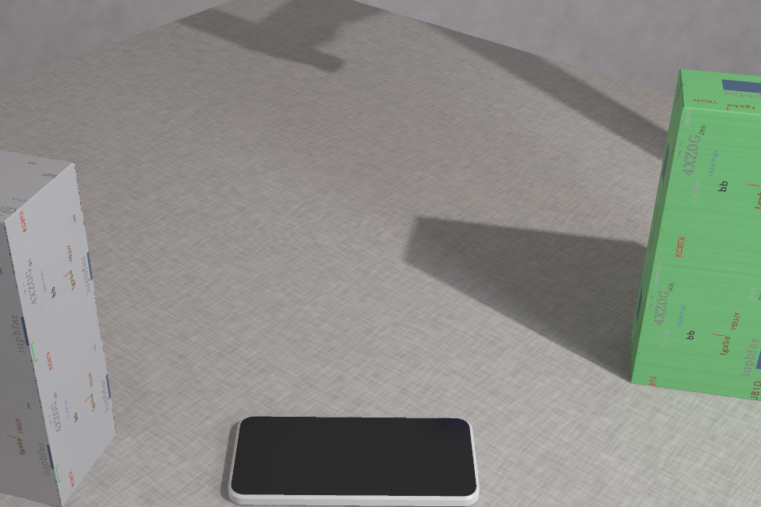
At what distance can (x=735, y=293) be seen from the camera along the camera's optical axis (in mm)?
697

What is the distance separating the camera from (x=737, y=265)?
0.686 metres

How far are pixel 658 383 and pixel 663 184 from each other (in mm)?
144

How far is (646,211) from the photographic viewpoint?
3.129 feet

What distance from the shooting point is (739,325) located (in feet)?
2.327

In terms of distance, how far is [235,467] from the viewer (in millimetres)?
663

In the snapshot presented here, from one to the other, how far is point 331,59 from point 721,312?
25.73 inches

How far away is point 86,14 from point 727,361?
2411mm

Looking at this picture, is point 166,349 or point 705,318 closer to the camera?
point 705,318

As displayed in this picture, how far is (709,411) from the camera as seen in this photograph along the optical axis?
72.9cm

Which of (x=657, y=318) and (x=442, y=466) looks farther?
(x=657, y=318)

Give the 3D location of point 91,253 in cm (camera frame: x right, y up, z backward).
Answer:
(-23.7, 0.0, -87.9)

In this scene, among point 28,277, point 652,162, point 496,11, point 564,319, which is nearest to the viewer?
point 28,277

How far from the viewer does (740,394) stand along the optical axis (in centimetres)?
73.9

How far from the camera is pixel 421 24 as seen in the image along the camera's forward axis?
52.50 inches

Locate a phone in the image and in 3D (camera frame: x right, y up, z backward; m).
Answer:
[353,462], at (-0.017, -0.131, -0.669)

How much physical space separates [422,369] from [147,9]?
89.49 inches

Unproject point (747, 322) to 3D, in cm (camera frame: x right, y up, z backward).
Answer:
(24.2, -4.6, -70.7)
